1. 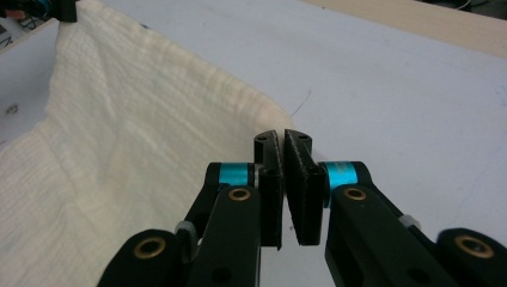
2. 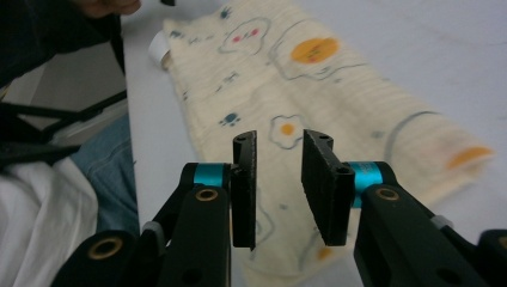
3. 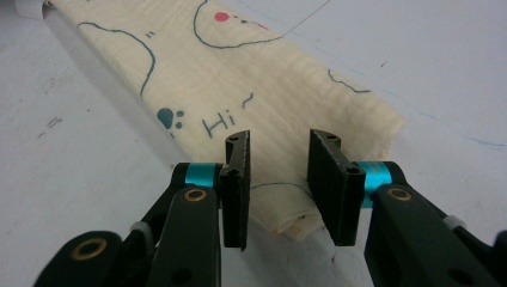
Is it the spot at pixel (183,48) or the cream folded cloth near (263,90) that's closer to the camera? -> cream folded cloth near (263,90)
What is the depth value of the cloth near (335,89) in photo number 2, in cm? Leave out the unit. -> 19.5
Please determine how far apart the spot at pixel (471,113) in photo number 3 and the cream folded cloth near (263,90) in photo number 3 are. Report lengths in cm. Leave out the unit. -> 9.7
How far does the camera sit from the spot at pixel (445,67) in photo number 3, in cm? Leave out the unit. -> 13.1
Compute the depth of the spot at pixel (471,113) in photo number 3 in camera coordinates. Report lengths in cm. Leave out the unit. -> 11.8
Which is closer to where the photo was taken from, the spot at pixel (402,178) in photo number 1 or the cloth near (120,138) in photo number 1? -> spot at pixel (402,178) in photo number 1
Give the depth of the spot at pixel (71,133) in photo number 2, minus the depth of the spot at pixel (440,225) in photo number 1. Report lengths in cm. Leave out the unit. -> 126.4
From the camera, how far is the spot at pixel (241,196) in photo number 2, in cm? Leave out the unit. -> 8.0
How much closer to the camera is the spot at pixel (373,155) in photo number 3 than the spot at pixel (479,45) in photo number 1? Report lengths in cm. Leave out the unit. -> 12.6
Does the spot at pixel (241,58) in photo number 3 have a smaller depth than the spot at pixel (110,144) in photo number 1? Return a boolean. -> True
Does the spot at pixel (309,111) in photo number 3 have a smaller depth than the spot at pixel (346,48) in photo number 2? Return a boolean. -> True
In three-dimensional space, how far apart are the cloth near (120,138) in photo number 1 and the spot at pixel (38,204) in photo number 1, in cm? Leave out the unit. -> 9.0
